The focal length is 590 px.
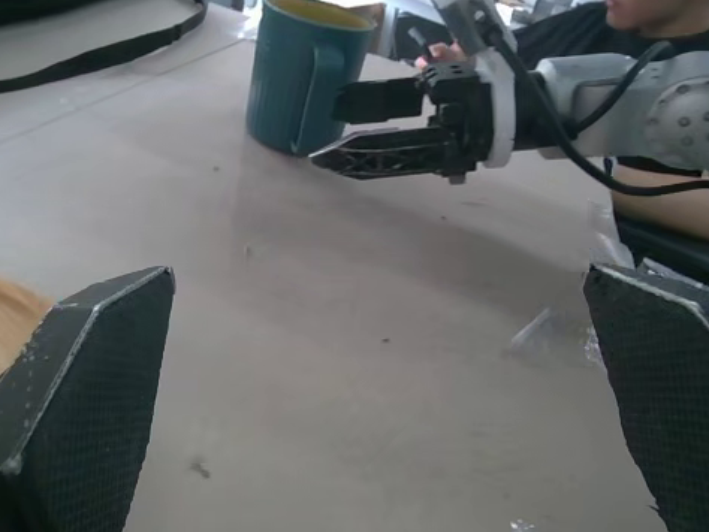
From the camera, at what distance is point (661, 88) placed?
331 mm

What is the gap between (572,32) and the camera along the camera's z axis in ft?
3.138

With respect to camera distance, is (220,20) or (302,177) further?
(220,20)

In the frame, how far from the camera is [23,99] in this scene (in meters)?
0.401

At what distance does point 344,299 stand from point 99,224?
0.439 feet

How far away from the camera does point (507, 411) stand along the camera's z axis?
26.8 centimetres

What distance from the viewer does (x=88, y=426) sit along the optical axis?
0.220 feet

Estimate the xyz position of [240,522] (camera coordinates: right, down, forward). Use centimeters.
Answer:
(-3.7, 8.4, 19.4)

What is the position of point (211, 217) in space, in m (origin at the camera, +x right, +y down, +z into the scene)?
(-0.081, -0.028, 0.335)

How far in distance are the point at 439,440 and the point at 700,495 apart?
177 mm

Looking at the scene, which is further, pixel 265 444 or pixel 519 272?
pixel 519 272

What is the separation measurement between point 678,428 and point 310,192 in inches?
12.75

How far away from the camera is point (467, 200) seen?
431mm

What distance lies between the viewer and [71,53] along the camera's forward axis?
1.478ft

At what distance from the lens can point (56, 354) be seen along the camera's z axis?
0.215ft

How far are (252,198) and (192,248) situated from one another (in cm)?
7.0

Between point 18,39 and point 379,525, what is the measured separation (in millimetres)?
440

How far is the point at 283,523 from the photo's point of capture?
0.198 m

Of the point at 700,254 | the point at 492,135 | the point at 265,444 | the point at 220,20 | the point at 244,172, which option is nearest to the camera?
the point at 265,444

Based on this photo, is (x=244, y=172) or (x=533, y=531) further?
(x=244, y=172)

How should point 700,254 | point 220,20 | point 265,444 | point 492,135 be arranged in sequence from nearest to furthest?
point 265,444
point 492,135
point 220,20
point 700,254

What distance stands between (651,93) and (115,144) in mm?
325

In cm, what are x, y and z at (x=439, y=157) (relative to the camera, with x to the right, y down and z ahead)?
(4.8, -6.3, 34.3)
